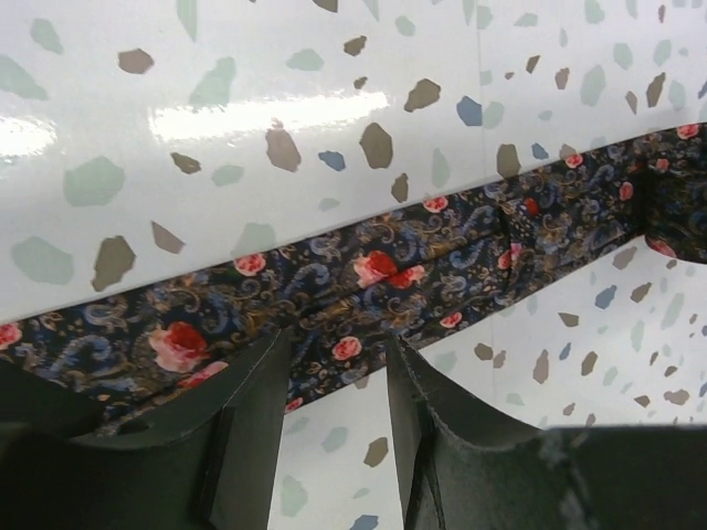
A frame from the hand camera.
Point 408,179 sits 0.190m from the camera.
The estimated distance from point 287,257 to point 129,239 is 0.057m.
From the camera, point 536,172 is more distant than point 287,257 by 0.039m.
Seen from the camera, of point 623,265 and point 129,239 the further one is point 623,265.
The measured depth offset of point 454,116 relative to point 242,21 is 0.041m.
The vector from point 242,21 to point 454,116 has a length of 0.096m.
